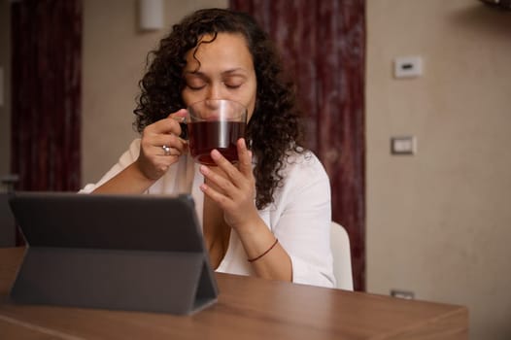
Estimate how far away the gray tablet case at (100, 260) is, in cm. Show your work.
Edges: (13, 284), (217, 290)
Physical size ≈ 22.8 cm
Size in pixels = √((217 − 13)² + (290 − 284)²) = 204 px
Focal length ≈ 600 px
Distance from the camera = focal length × physical size ÷ size in pixels = 600 × 22.8 ÷ 204 = 67.1 cm
